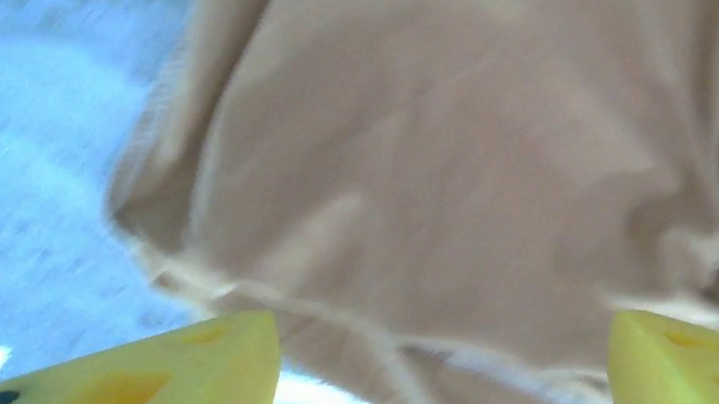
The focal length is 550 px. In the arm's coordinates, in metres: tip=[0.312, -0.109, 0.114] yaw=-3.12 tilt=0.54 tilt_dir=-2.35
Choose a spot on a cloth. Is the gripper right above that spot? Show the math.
Cloth: pixel (522, 71)
Going straight down, the gripper lands at: (325, 217)
Gap right in the picture ≈ 0.075 m
Gap up in the picture ≈ 0.049 m
Picture right, in the arm's axes = (cos(yaw), sin(yaw)) = (cos(-3.12), sin(-3.12)) = (-1.000, -0.022)
Picture up, in the arm's axes = (-sin(yaw), cos(yaw)) = (0.022, -1.000)
Move = gap right · picture right + gap up · picture up = 0.075 · (-1.000, -0.022) + 0.049 · (0.022, -1.000) = (-0.074, -0.051) m
Target = tip + move = (0.312, -0.109) + (-0.074, -0.051) = (0.238, -0.160) m
Length of the move = √((-0.074)² + (-0.051)²) = 0.090 m
Lined up (within 0.02 m)? 0.090 ≥ 0.02, so no
